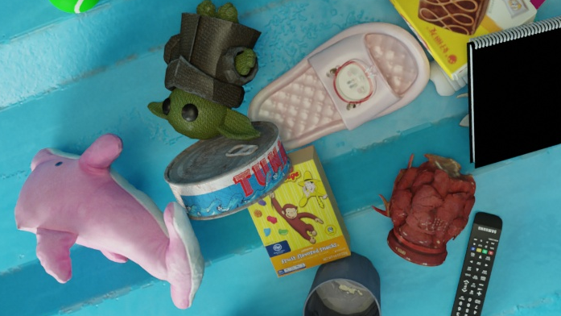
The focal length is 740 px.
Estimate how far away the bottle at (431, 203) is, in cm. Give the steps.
Endpoints: (454, 160), (396, 253)
Physical size: about 12.3 cm
Apparent size = sqrt((454 - 396)^2 + (253 - 160)^2) = 110 px
Distance = focal length * physical size / apparent size = 740 * 12.3 / 110 = 82.7 cm
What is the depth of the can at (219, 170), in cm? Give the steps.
Endpoints: (172, 190), (285, 150)
Physical size: about 12.9 cm
Apparent size = sqrt((285 - 172)^2 + (190 - 150)^2) = 120 px
Distance = focal length * physical size / apparent size = 740 * 12.9 / 120 = 79.5 cm
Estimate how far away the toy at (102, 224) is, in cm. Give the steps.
Endpoints: (15, 222), (191, 222)
Physical size: about 19.2 cm
Apparent size = 191 - 15 = 176 px
Distance = focal length * physical size / apparent size = 740 * 19.2 / 176 = 80.7 cm
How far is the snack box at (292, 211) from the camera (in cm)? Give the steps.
Endpoints: (288, 153), (330, 261)
Physical size: about 13.2 cm
Apparent size = sqrt((330 - 288)^2 + (261 - 153)^2) = 116 px
Distance = focal length * physical size / apparent size = 740 * 13.2 / 116 = 84.2 cm
